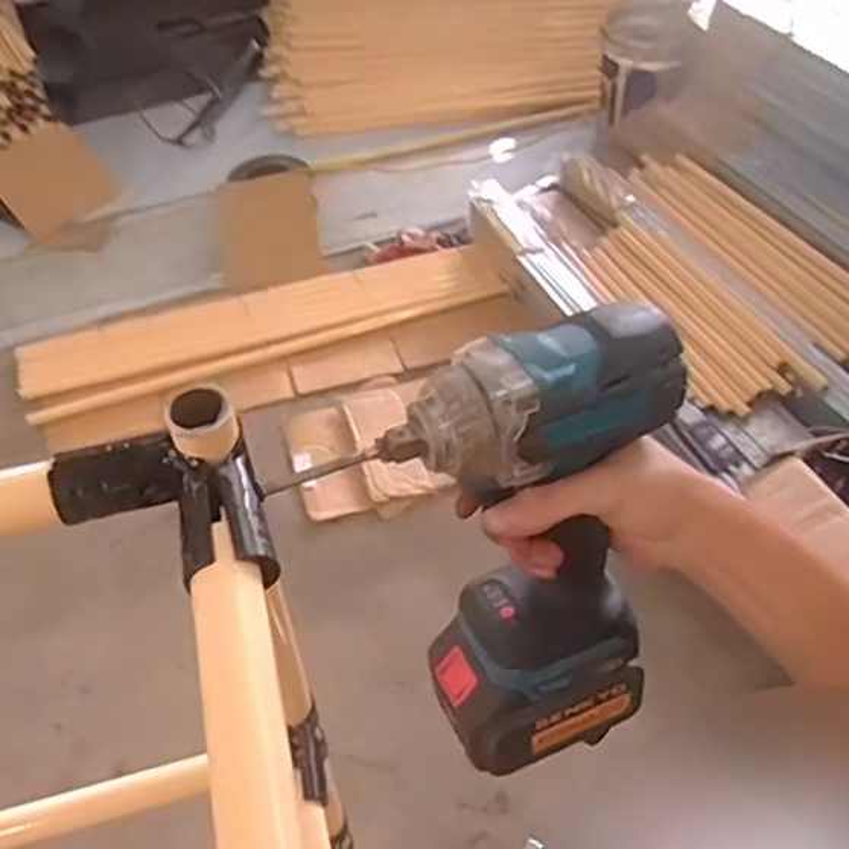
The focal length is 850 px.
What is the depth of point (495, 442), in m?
0.410
